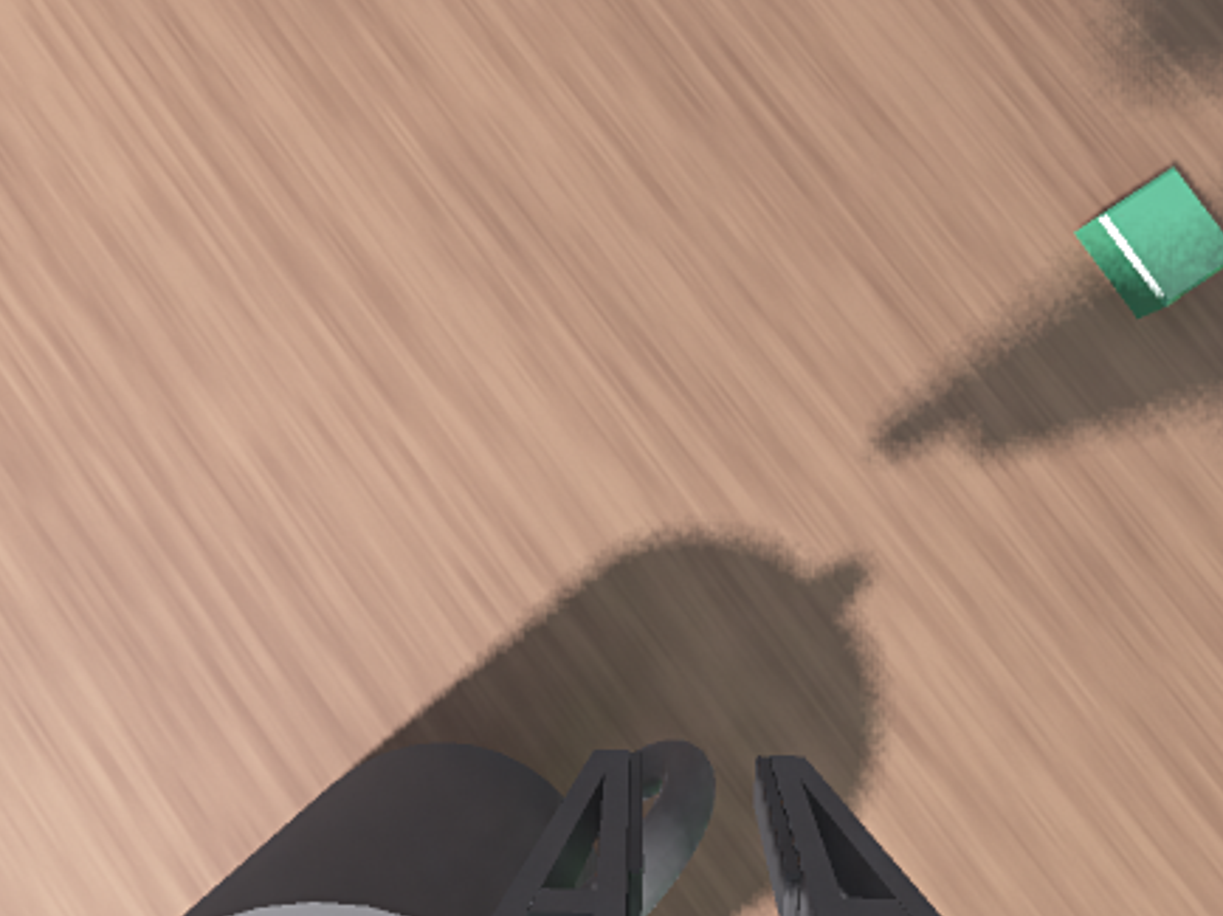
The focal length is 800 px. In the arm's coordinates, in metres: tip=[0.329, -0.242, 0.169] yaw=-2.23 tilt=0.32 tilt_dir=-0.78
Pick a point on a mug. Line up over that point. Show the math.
Mug: at (407, 869)
Going straight down, the gripper lands at: (651, 668)
Gap right in the image ~ -0.043 m
Gap up in the image ~ -0.019 m
Image right, in the arm's axes = (cos(yaw), sin(yaw)) = (cos(-2.23), sin(-2.23)) = (-0.612, -0.790)
Image up, in the arm's axes = (-sin(yaw), cos(yaw)) = (0.790, -0.612)
Move = gap right * image right + gap up * image up = -0.043 * (-0.612, -0.790) + (-0.019) * (0.790, -0.612) = (0.011, 0.046) m
Goal = tip + move = (0.329, -0.242) + (0.011, 0.046) = (0.340, -0.196) m
Length of the move = sqrt(0.011**2 + 0.046**2) = 0.047 m
Lined up to begin with (within 0.02 m)? 0.047 >= 0.02, so no
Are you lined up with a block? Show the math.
Block: at (1156, 243)
Going straight down, the gripper lands at: (651, 668)
Gap right in the image ~ 0.131 m
Gap up in the image ~ 0.114 m
Image right, in the arm's axes = (cos(yaw), sin(yaw)) = (cos(-2.23), sin(-2.23)) = (-0.612, -0.790)
Image up, in the arm's axes = (-sin(yaw), cos(yaw)) = (0.790, -0.612)
Move = gap right * image right + gap up * image up = 0.131 * (-0.612, -0.790) + 0.114 * (0.790, -0.612) = (0.010, -0.173) m
Goal = tip + move = (0.329, -0.242) + (0.010, -0.173) = (0.339, -0.415) m
Length of the move = sqrt(0.010**2 + (-0.173)**2) = 0.173 m
Lined up (within 0.02 m)? 0.173 >= 0.02, so no
